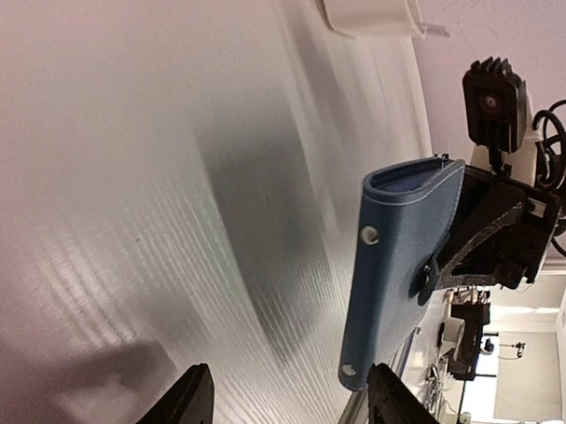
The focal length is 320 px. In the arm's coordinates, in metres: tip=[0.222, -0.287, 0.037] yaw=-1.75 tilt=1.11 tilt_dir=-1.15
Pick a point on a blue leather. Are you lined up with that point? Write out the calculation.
Blue leather: pixel (408, 202)
Where the gripper would land, going straight down: (207, 359)
Offset right in the picture ≈ 0.021 m
Offset up in the picture ≈ 0.059 m
Picture right, in the arm's axes = (cos(yaw), sin(yaw)) = (cos(-1.75), sin(-1.75)) = (-0.178, -0.984)
Picture up, in the arm's axes = (-sin(yaw), cos(yaw)) = (0.984, -0.178)
Move = offset right · picture right + offset up · picture up = 0.021 · (-0.178, -0.984) + 0.059 · (0.984, -0.178) = (0.054, -0.031) m
Target = tip + move = (0.222, -0.287) + (0.054, -0.031) = (0.276, -0.318) m
Length of the move = √(0.054² + (-0.031)²) = 0.062 m
Lined up (within 0.02 m)? 0.062 ≥ 0.02, so no
